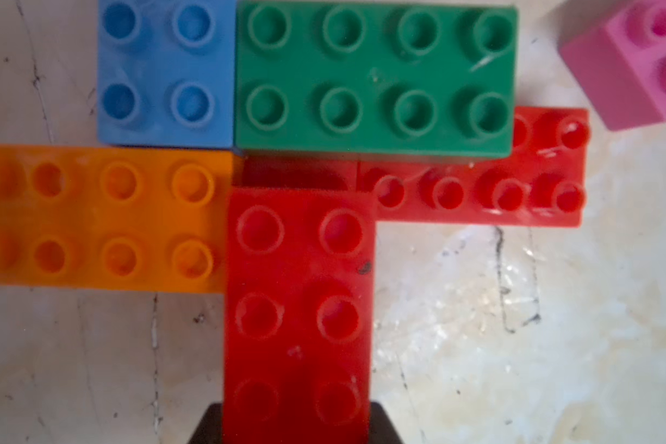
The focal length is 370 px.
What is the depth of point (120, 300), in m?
0.12
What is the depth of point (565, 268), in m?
0.12
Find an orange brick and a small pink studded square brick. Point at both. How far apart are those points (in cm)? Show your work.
Orange brick: pixel (76, 217), depth: about 8.2 cm
Small pink studded square brick: pixel (657, 54), depth: about 10.0 cm
Difference across the image: about 15.4 cm
Depth difference = 10.0 - 8.2 = 1.8 cm
Total distance = sqrt(difference across the image^2 + depth difference^2) = sqrt(15.4^2 + 1.8^2) = 15.5 cm
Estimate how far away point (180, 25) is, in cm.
7.9
